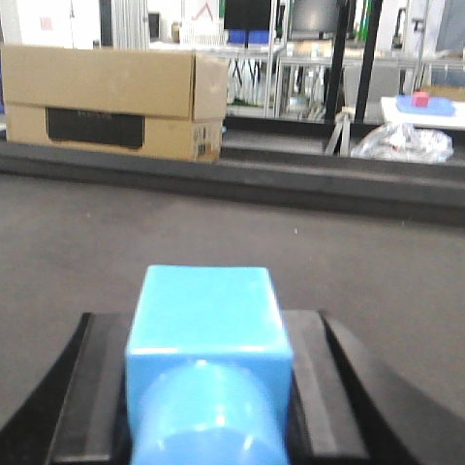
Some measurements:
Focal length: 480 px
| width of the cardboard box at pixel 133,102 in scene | 210 mm. |
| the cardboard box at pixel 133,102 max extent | 499 mm. |
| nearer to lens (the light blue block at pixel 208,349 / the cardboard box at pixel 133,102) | The light blue block. |
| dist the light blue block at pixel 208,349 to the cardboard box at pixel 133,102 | 971 mm. |
